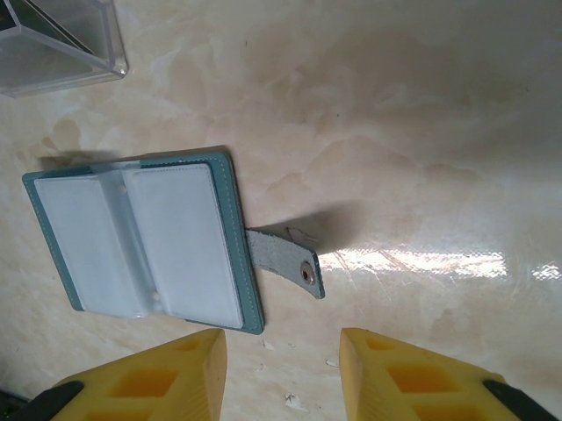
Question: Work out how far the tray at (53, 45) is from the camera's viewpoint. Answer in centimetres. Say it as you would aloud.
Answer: fourteen centimetres

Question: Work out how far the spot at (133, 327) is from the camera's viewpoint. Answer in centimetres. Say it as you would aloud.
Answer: twenty-six centimetres

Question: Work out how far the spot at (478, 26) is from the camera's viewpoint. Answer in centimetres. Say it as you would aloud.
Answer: eleven centimetres

